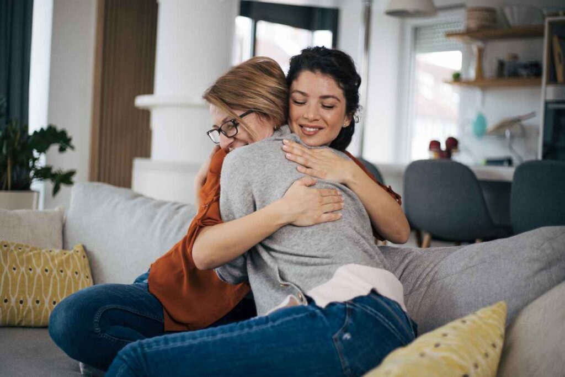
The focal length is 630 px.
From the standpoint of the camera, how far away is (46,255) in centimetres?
210

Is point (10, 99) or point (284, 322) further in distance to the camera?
point (10, 99)

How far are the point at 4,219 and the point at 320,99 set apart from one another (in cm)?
130

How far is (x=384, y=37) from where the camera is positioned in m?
6.52

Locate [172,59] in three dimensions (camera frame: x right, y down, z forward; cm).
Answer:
(-61, -71, 347)

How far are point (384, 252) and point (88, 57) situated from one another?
4.98 meters

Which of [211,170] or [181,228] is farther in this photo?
[181,228]

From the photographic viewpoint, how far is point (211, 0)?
3459 millimetres

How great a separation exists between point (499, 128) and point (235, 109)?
4354 millimetres

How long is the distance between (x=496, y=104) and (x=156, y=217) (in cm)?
426

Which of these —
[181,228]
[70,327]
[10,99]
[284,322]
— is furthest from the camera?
[10,99]

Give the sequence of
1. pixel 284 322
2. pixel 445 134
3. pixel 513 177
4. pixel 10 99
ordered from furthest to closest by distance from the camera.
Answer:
pixel 445 134, pixel 10 99, pixel 513 177, pixel 284 322

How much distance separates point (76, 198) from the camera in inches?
94.1

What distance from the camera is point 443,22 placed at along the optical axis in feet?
20.2

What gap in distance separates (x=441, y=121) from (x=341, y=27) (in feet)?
4.76

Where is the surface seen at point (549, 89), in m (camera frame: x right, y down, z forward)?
(2.03, -0.75, 4.80)

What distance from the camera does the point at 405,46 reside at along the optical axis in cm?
654

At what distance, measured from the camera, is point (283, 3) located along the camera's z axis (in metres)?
6.25

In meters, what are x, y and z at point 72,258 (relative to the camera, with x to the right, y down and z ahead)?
(-0.72, 0.24, 2.16)

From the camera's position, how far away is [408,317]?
1224 mm

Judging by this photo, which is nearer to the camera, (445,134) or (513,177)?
(513,177)

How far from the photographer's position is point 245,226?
4.12ft

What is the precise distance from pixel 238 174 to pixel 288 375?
1.38 feet
